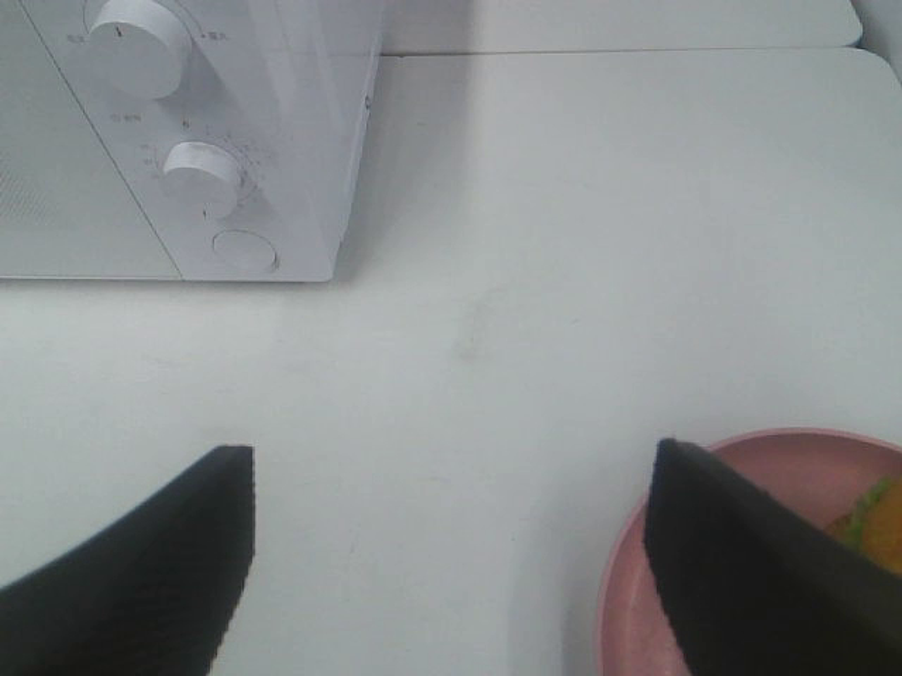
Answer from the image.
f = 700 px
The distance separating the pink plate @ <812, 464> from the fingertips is 28.5 cm.
